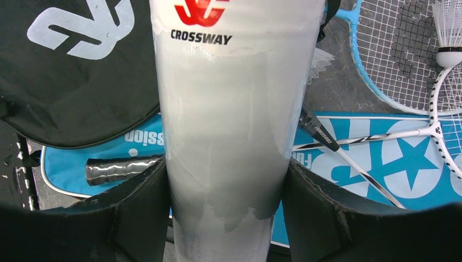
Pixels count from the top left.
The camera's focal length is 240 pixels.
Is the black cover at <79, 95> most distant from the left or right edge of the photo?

Right.

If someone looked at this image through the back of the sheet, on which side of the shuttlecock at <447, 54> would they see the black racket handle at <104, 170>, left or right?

Right.

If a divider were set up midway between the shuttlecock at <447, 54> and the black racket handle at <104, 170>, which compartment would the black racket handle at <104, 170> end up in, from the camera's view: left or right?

Left.

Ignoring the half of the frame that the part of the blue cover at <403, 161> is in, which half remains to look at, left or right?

Left.

